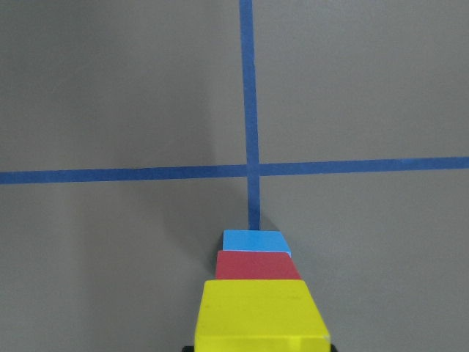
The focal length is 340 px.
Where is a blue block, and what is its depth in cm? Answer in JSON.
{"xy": [237, 240], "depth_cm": 25.9}
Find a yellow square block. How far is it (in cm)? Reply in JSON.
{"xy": [246, 315], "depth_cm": 14.5}
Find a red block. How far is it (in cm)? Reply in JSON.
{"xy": [235, 265], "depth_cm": 21.3}
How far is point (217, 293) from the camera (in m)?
0.160
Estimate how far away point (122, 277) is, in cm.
28.8
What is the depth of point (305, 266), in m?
0.290
